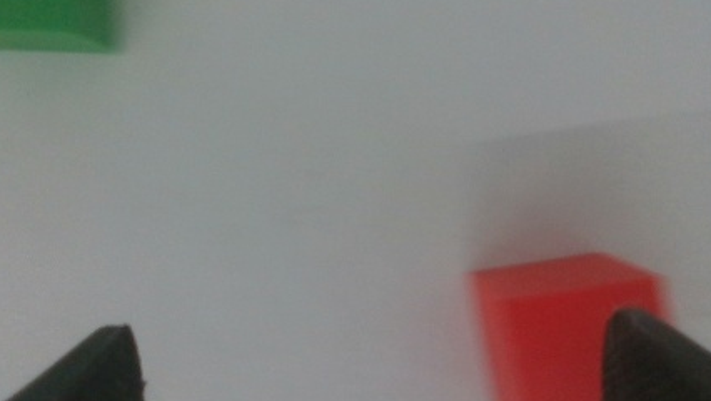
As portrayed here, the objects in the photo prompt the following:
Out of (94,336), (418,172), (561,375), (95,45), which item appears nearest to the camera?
(94,336)

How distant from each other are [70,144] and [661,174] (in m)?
0.213

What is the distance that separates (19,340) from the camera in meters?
0.268

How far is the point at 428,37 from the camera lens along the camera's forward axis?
0.274 metres

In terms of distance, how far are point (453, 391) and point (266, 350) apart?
0.069m

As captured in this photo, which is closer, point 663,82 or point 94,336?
point 94,336

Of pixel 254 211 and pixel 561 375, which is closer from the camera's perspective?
pixel 561 375

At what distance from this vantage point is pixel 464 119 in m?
0.275

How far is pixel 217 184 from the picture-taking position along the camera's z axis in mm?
269

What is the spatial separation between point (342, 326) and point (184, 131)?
0.295 ft

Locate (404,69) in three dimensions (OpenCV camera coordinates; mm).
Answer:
(18, -48, 273)

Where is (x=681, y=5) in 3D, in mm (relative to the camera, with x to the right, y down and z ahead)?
(119, -71, 277)

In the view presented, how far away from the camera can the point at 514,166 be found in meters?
0.277

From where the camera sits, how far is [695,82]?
278 millimetres

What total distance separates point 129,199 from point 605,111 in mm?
175

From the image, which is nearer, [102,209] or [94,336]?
[94,336]

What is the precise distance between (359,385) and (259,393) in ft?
0.118

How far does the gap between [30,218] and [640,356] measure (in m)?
0.224

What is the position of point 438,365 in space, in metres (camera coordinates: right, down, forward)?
(0.030, 0.059, 0.274)

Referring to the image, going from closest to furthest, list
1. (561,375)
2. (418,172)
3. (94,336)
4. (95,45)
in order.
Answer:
1. (94,336)
2. (561,375)
3. (95,45)
4. (418,172)

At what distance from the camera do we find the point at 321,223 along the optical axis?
272 millimetres

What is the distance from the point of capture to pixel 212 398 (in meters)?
0.272

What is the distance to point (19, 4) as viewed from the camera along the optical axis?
0.215m
